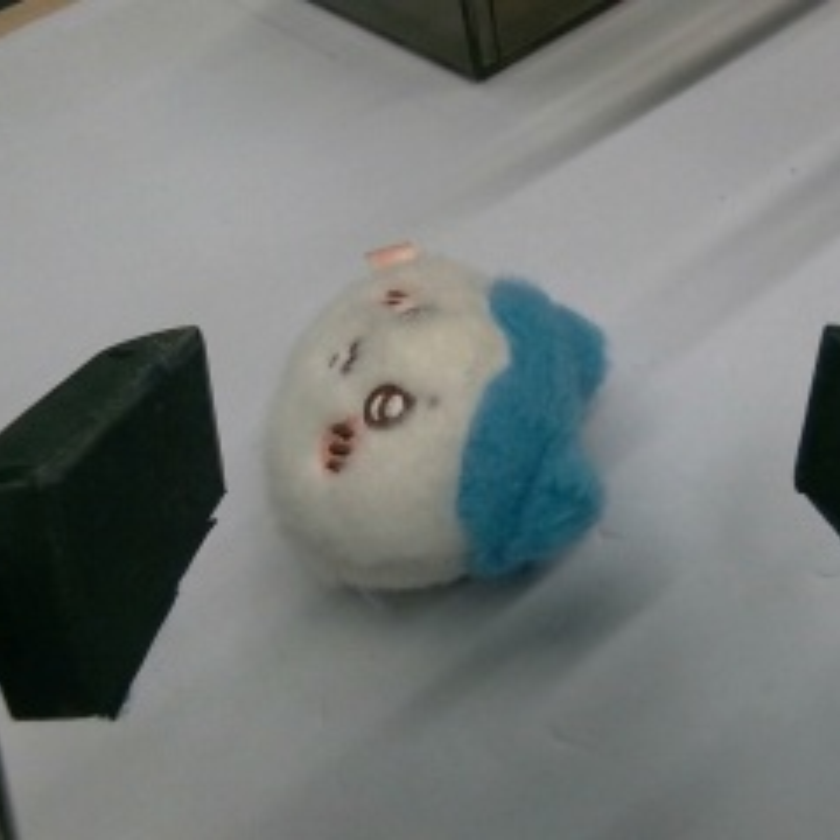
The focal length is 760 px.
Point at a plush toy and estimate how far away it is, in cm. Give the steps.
Pixel: (432, 428)
Edge pixels: (271, 412), (582, 427)
Span in the image = √((582 - 271)² + (427 - 412)²) = 311 px
Real span ≈ 5.1 cm
Distance = focal length · real span / span in the image = 760 · 5.1 / 311 = 12.5 cm
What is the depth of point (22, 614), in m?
0.069
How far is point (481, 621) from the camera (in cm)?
13.0
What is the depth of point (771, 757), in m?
0.110
